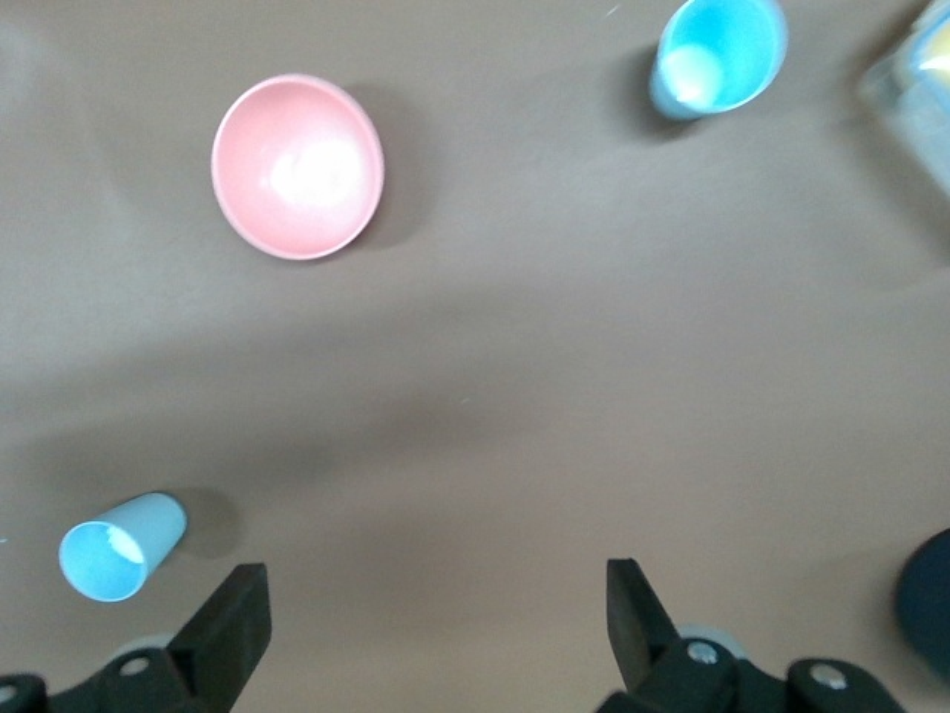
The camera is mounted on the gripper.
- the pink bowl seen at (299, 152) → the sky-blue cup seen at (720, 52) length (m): 0.339
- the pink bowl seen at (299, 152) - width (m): 0.132
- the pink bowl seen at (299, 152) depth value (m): 0.472
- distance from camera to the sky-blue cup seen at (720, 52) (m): 0.431
